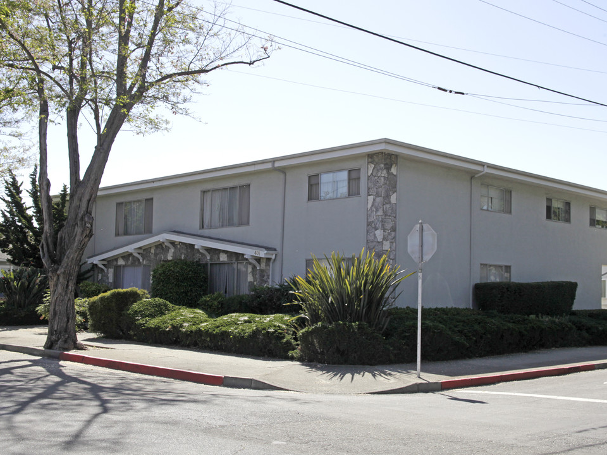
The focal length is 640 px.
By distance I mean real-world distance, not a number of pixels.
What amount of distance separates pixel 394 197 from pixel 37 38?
9397mm

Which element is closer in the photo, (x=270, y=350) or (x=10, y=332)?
(x=270, y=350)

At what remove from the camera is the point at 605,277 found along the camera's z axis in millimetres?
39686

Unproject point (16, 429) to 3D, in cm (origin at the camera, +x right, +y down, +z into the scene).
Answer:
(-297, 209, 665)

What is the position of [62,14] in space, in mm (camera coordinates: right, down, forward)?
(-5383, -4750, 14335)

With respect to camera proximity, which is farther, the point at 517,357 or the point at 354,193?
the point at 354,193

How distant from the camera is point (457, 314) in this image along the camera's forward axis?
1567cm

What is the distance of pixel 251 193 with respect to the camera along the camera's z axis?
20453 mm

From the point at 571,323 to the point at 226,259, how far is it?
10.4 meters

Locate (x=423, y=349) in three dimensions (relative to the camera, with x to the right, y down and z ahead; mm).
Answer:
(2462, 2488, 12999)

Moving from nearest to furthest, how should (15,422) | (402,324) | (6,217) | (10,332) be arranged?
(15,422) → (402,324) → (10,332) → (6,217)

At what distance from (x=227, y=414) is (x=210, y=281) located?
13.6 meters

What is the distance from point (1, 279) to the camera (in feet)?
73.2

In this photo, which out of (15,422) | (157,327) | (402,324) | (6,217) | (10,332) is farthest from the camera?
(6,217)

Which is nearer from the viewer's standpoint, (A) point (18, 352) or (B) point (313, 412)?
(B) point (313, 412)

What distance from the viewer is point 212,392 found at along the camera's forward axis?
9806mm

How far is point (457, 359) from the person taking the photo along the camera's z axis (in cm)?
1342

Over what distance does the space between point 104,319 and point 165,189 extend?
282 inches

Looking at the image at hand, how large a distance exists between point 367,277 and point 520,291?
7464mm

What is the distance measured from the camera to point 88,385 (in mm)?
10035

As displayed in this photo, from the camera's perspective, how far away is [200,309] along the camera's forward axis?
17.8m

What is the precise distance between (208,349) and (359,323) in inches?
158

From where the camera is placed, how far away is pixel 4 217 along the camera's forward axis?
83.7 feet
